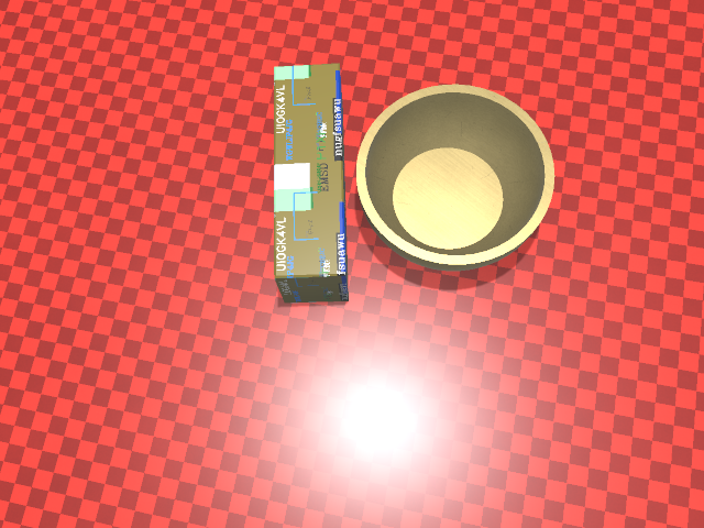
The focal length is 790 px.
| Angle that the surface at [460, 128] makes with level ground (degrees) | 54 |
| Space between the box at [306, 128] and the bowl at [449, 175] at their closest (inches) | 0.2 |
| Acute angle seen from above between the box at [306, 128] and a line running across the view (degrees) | 88 |
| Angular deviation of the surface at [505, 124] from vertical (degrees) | 11 |
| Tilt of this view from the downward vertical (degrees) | 17 |
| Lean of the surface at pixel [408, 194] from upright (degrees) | 90 |
